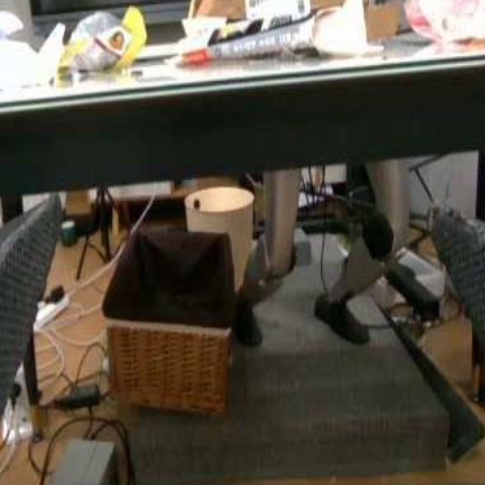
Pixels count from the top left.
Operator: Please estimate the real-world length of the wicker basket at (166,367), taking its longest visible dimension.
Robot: Along its longest axis, the wicker basket at (166,367) measures 289 mm.
